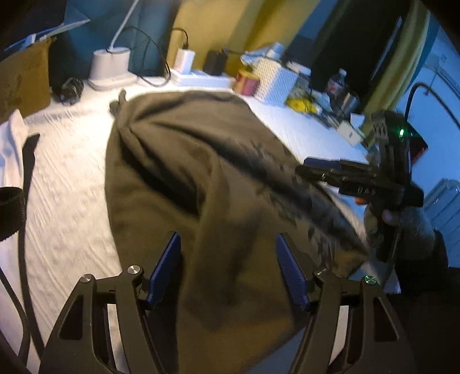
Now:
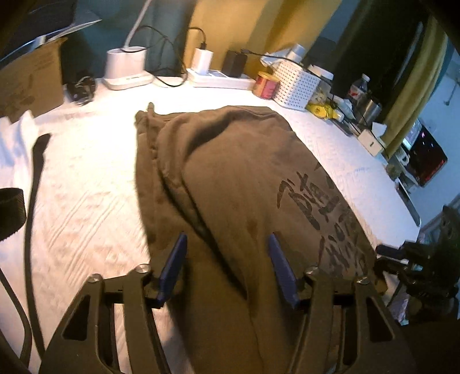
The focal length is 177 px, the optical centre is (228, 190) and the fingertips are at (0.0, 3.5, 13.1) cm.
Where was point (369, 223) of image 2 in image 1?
[354, 212]
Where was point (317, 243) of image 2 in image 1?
[306, 235]
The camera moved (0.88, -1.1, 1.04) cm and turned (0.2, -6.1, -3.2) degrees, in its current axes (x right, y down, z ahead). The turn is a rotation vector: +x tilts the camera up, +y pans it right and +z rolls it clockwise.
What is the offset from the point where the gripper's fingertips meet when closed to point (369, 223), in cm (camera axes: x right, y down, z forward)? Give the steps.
In image 1: (354, 212)
Lens distortion: too large to triangulate
Depth ≈ 23.3 cm
Right of the camera ≈ 24.6 cm
Down from the camera ≈ 5.8 cm
From the fingertips = (right, down, depth) - fingertips = (24.6, 5.8, 23.3) - (0.0, 3.5, 13.1) = (24.6, 2.3, 10.2) cm
Between the fingers? no
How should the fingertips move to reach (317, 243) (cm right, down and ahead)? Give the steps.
In image 1: (306, 235)
Lens distortion: too large to triangulate
Depth ≈ 14.6 cm
Right of the camera ≈ 8.4 cm
Down from the camera ≈ 5.0 cm
From the fingertips = (right, down, depth) - fingertips = (8.4, 5.0, 14.6) - (0.0, 3.5, 13.1) = (8.4, 1.5, 1.5) cm
Between the fingers? no
